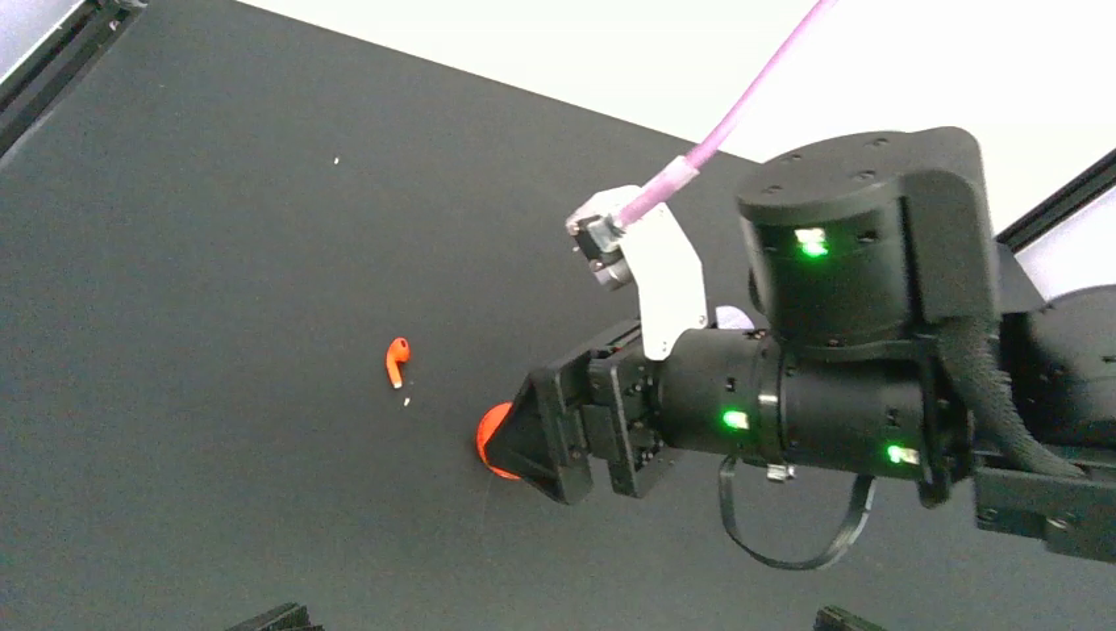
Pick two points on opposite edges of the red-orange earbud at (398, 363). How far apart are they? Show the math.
Real size ≈ 3.3 cm
Opposite edges: (398, 338), (398, 388)
Size in the image = 388 - 338 = 50 px
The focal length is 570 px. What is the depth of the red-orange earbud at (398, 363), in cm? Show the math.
Distance from the camera = focal length × real size / size in the image = 570 × 3.3 / 50 = 37.6 cm
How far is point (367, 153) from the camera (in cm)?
48.7
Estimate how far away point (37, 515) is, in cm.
27.0
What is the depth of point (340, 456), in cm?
33.5
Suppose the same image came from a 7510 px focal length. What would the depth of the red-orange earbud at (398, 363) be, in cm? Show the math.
Distance from the camera = focal length × real size / size in the image = 7510 × 3.3 / 50 = 495.7 cm
